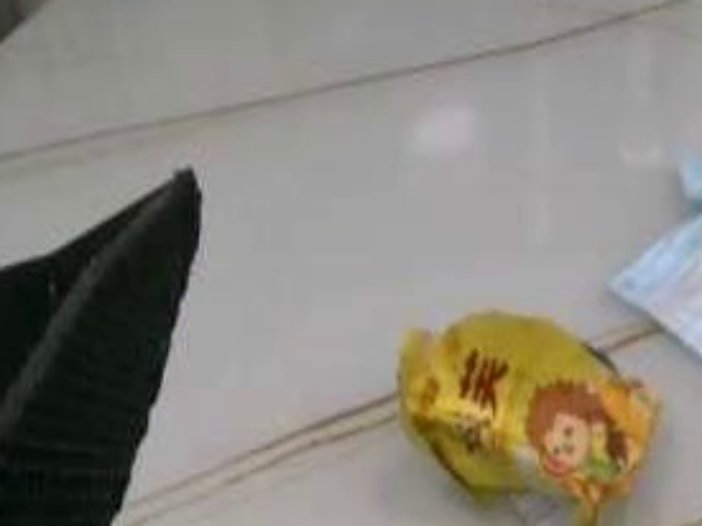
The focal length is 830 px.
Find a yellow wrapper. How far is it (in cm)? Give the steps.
Pixel: (511, 402)
Edge pixels: (402, 356), (638, 467)
Apparent span = √((638 − 402)² + (467 − 356)²) = 261 px
Real span ≈ 9.8 cm
Distance from the camera = focal length × real span ÷ apparent span = 830 × 9.8 ÷ 261 = 31.2 cm
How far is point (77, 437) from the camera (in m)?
0.086
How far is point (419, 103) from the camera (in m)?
0.604
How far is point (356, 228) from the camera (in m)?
0.501
